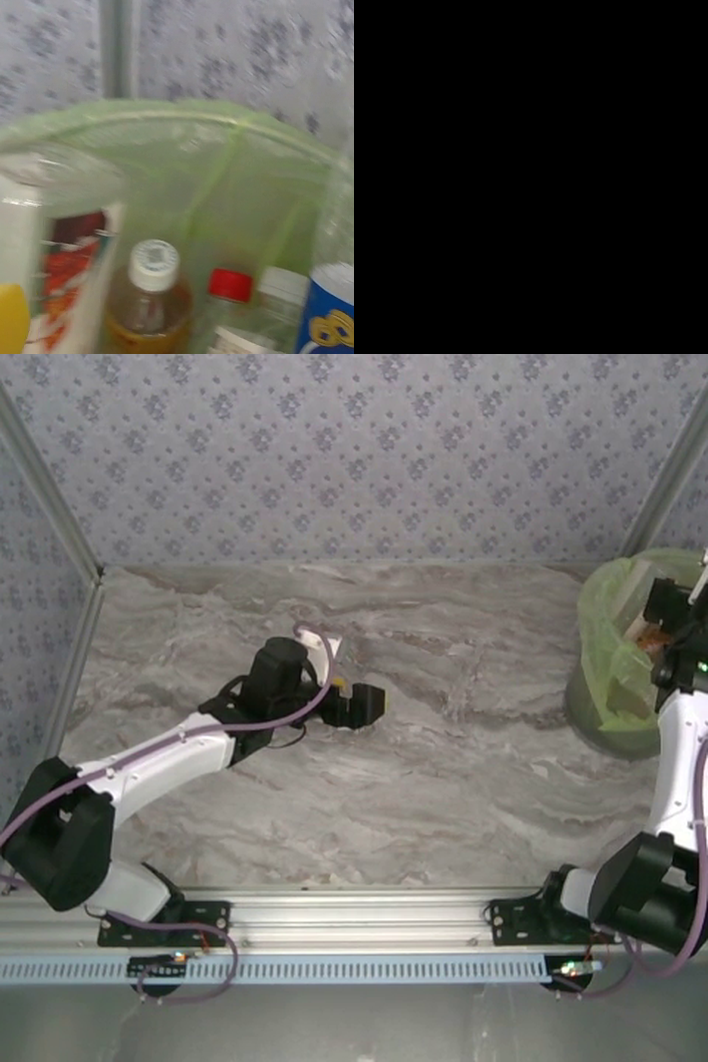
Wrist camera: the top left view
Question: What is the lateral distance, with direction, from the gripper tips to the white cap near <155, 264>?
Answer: 0.039 m left

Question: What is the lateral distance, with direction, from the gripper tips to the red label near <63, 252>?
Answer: 0.058 m left

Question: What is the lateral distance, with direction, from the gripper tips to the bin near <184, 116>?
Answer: 0.017 m left

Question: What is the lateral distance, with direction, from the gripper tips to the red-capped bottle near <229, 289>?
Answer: 0.011 m right

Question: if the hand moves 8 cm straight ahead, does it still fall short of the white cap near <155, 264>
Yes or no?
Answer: yes

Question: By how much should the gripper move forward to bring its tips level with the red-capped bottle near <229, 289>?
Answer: 0.134 m

